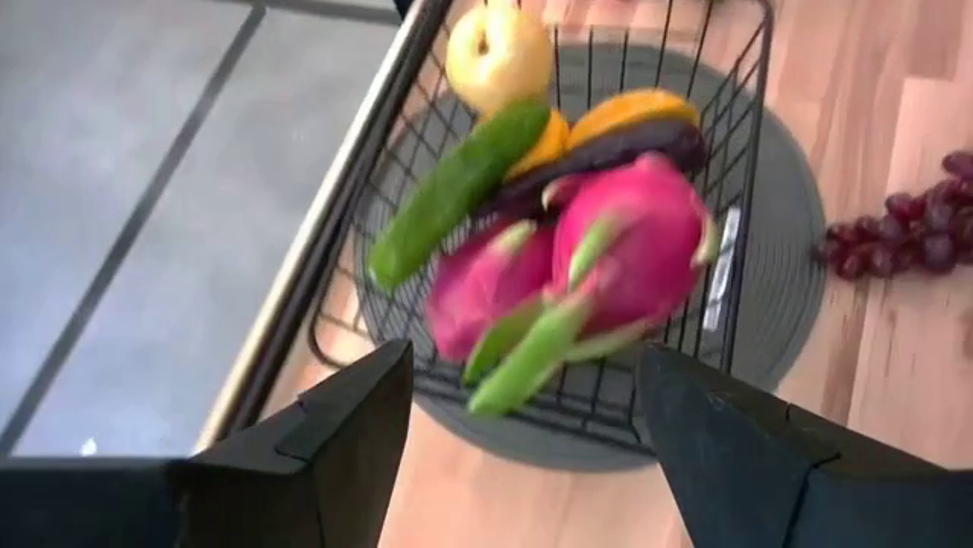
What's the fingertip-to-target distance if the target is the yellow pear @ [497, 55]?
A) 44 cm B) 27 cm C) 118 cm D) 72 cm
B
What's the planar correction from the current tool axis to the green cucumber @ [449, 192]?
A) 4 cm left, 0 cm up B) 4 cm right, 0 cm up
A
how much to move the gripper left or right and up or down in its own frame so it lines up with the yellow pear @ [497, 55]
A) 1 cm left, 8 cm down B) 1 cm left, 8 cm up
B
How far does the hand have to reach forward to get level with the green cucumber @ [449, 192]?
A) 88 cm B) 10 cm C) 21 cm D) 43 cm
C
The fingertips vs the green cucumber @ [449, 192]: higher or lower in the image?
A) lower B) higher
A
